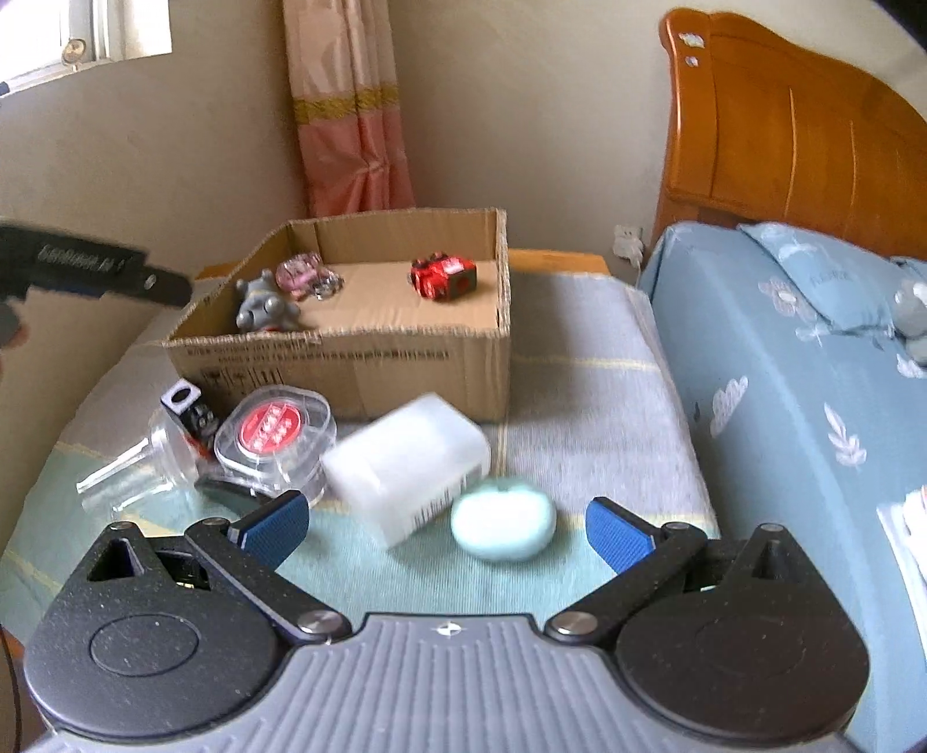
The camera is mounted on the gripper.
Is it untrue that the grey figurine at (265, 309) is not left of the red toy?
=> yes
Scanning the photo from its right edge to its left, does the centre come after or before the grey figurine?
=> before
